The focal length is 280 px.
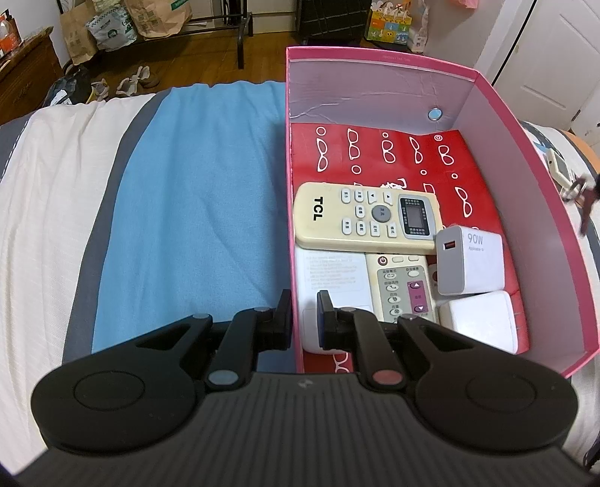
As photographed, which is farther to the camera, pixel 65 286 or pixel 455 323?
pixel 65 286

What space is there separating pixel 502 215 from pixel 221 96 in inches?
14.49

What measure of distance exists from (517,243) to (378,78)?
20.9 cm

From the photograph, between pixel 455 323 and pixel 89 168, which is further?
pixel 89 168

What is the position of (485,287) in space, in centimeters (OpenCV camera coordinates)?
(13.7, 3.9, 17.7)

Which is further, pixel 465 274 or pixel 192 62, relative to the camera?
pixel 192 62

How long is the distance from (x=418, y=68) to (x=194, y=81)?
1105mm

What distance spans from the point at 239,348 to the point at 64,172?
1.210 feet

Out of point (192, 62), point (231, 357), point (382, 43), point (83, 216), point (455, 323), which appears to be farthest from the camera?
point (382, 43)

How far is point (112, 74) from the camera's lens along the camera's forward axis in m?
1.049

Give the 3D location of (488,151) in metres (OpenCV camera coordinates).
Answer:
(0.193, -0.087, 0.238)

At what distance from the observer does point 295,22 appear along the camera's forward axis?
1.145 m

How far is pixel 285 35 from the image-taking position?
4.197ft

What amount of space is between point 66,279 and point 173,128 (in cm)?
21.7

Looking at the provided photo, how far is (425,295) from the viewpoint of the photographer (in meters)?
0.203

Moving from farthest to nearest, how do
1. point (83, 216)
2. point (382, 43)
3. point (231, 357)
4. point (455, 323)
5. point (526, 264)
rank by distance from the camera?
point (382, 43) > point (83, 216) > point (526, 264) > point (455, 323) > point (231, 357)

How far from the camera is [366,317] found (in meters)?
0.093

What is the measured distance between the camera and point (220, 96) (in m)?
0.341

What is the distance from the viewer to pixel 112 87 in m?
0.991

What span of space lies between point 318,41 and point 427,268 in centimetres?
143.8

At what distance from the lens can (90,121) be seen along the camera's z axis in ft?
1.021

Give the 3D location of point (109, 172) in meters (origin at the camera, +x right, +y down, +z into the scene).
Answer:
(-0.225, -0.074, 0.267)

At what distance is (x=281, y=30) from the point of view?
4.184ft
